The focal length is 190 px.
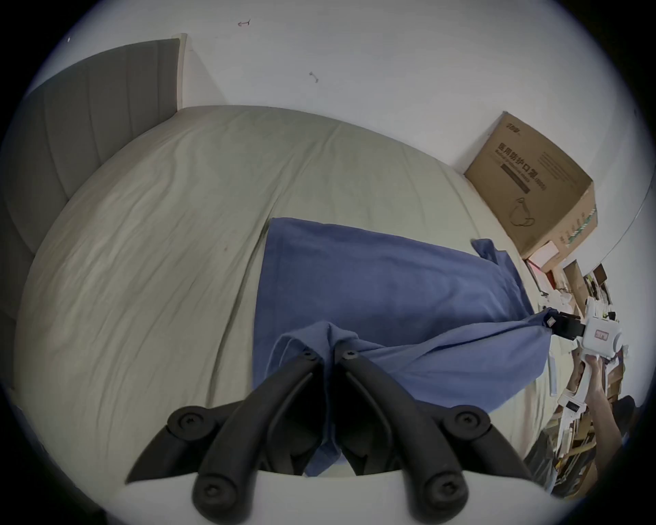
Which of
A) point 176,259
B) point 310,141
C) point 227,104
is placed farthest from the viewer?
point 227,104

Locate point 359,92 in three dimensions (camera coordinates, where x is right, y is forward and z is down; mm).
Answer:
(126, 586, -698)

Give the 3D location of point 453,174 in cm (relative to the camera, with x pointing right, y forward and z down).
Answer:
(60.2, 74.9, -43.0)

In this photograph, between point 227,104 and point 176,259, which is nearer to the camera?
point 176,259

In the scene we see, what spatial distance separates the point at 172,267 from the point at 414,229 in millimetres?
379

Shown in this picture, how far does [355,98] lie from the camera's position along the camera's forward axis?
0.610 m

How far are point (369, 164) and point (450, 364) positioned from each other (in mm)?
464

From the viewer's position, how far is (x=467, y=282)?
0.291m

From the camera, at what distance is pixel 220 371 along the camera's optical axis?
0.448 ft

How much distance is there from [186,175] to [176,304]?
0.796 ft

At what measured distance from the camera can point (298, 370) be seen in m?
0.076

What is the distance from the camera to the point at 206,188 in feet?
0.832

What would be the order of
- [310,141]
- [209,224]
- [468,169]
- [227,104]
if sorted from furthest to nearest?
1. [468,169]
2. [227,104]
3. [310,141]
4. [209,224]

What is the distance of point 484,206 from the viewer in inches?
25.75

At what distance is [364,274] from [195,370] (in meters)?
0.213

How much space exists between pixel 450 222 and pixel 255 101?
2.783 feet

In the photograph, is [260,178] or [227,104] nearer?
[260,178]

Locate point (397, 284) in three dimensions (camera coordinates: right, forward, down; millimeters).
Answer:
(91, 246, 27)

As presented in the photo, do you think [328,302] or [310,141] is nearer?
[328,302]

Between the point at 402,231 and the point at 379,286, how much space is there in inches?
5.27

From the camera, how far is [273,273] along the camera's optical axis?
0.678ft

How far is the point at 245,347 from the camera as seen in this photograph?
0.156 m

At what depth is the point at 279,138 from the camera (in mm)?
418
